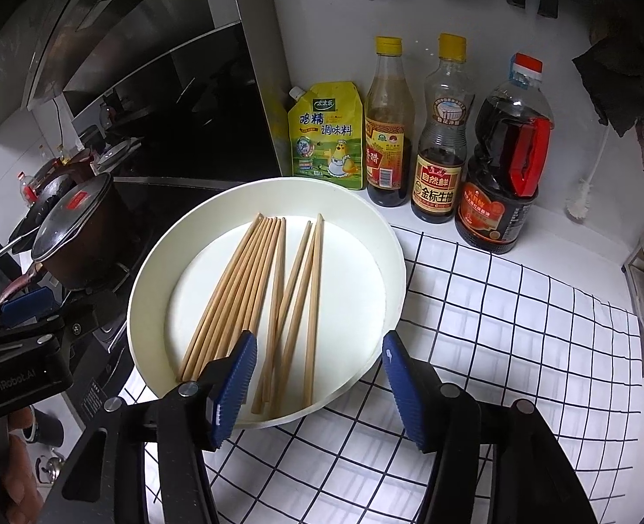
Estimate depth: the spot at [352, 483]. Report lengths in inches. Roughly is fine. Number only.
7
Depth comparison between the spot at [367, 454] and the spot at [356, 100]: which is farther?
spot at [356, 100]
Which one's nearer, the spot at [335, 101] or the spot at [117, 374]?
spot at [117, 374]
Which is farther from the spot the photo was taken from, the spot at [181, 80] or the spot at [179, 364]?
spot at [181, 80]
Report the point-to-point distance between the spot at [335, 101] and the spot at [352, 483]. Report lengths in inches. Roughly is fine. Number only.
19
